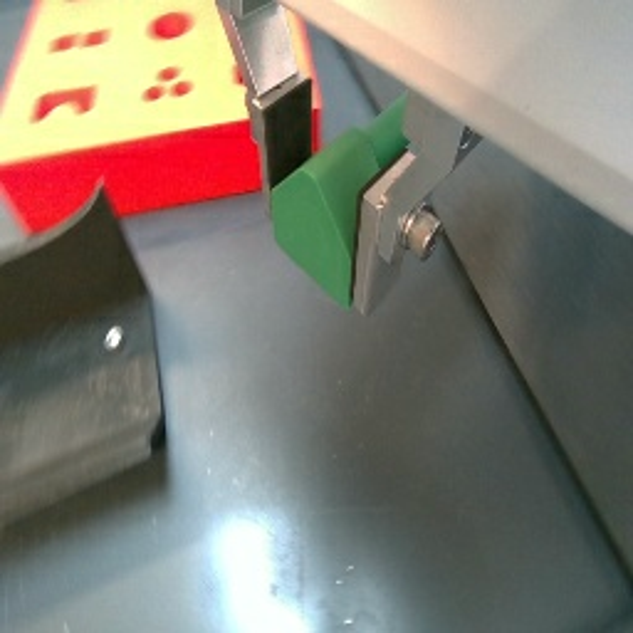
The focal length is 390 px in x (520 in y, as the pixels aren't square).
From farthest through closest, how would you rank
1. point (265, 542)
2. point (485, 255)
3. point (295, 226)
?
point (485, 255), point (265, 542), point (295, 226)

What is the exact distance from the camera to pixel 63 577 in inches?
7.54

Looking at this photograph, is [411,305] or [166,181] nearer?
[411,305]

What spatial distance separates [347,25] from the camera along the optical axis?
82 millimetres

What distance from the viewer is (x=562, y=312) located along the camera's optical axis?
0.21 meters

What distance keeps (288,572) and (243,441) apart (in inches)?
2.27

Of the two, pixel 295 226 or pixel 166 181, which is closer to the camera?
pixel 295 226

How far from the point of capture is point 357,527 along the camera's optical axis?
0.20 meters

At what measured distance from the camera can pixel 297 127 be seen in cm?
13.8

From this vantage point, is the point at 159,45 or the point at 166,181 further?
the point at 159,45

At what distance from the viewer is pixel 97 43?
1.048 ft

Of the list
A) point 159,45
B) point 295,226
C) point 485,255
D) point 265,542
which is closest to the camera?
point 295,226

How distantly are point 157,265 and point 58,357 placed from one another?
7.6 cm

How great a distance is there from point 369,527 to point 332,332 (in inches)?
3.59

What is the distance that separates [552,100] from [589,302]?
0.595 feet

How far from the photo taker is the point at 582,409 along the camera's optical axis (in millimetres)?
200

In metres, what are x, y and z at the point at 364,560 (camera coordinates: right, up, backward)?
(0.028, -0.091, -0.192)

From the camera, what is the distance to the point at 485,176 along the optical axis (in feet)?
0.84

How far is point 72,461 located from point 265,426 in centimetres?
10.1

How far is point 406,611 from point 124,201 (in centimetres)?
27.4

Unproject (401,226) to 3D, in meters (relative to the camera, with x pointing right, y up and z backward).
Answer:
(0.026, 0.019, -0.109)

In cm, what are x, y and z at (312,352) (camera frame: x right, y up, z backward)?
(0.2, -1.7, -24.3)

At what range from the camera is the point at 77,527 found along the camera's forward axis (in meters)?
0.20
